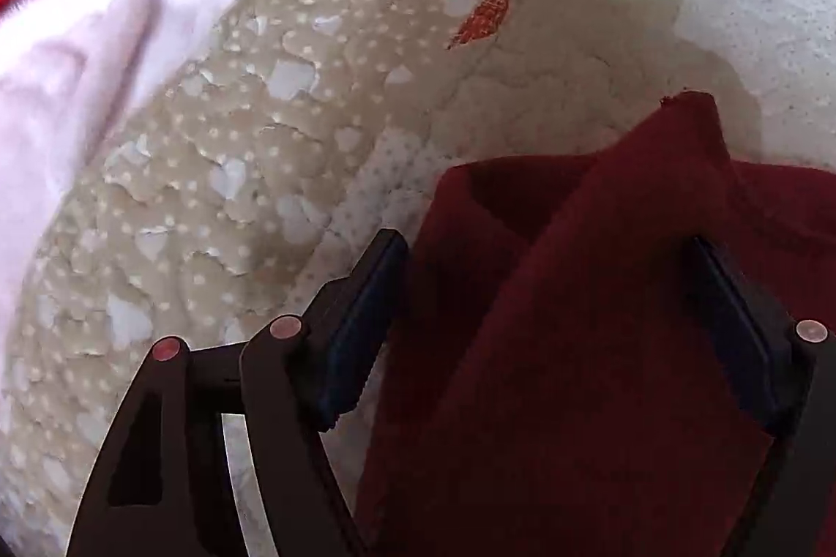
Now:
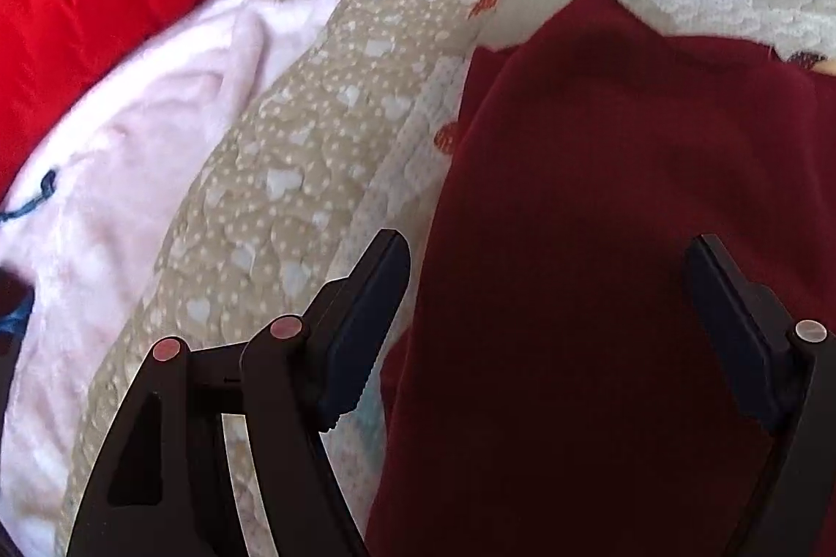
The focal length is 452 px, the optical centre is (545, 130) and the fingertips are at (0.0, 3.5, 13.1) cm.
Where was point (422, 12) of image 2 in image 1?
[376, 19]
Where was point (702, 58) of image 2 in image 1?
[800, 229]
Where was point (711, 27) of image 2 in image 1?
[805, 136]
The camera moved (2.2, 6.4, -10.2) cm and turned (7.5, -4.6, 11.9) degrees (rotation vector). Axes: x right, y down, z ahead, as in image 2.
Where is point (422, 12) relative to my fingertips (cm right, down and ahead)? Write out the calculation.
Same point in image 1: (376, 19)
Lens distortion: small
With the camera's turn undone = (376, 19) rotated by (-7.5, 4.6, -11.9) degrees = (406, 113)
Shift in y = 113 - 12 = 101 px
Pixels from centre = 113 - 130 = -17 px
Depth = (focal length × move down - pixels from centre × move ahead) / shift = (452 × 6.4 - (-17) × (-10.2)) / 101 = (2892.8 - 173.4) / 101 = 2719.4 / 101 = 26.9 cm
Right of the camera ≈ -7.8 cm
Down from the camera ≈ -7.4 cm
Offset = (right, down, depth) - fingertips = (-7.8, -7.4, 26.9) - (0.0, 3.5, 13.1) = (-7.8, -10.9, 13.8) cm
Between the fingers? no
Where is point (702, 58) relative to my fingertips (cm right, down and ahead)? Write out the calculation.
Same point in image 1: (800, 229)
Lens distortion: too large to triangulate
Estimated depth ≈ 20.4 cm
Right of the camera ≈ 7.4 cm
Down from the camera ≈ -3.4 cm
Offset = (right, down, depth) - fingertips = (7.4, -3.4, 20.4) - (0.0, 3.5, 13.1) = (7.4, -6.9, 7.3) cm
Between the fingers? no
